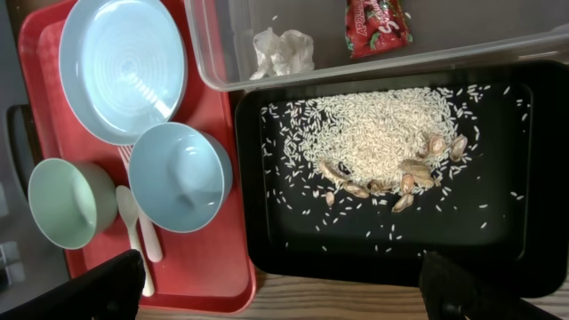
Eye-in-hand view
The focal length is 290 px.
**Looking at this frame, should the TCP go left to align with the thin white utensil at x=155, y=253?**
yes

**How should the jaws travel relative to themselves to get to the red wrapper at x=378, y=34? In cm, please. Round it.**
right by 8 cm, then up by 7 cm, then forward by 21 cm

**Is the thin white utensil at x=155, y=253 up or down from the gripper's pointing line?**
down

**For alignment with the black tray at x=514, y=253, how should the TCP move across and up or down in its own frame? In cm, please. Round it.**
right by 21 cm, then down by 12 cm

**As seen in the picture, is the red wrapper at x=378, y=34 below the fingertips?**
no

